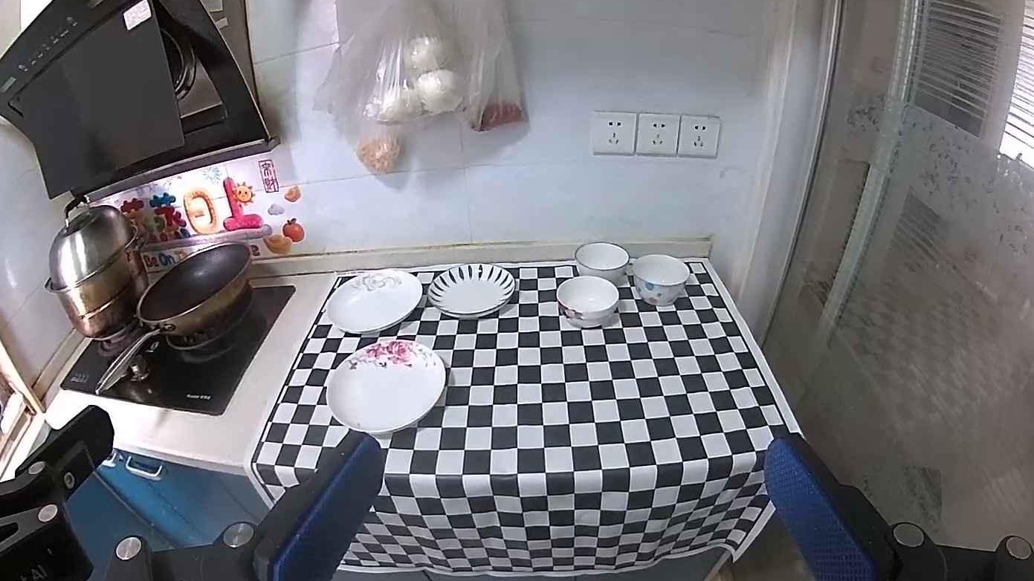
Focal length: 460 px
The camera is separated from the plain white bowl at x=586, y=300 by 85.3 cm.
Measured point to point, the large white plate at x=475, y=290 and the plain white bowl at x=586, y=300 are 23.4 cm apart.
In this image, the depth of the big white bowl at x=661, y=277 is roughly 90.8 cm.
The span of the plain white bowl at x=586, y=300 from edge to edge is 11.0 cm.
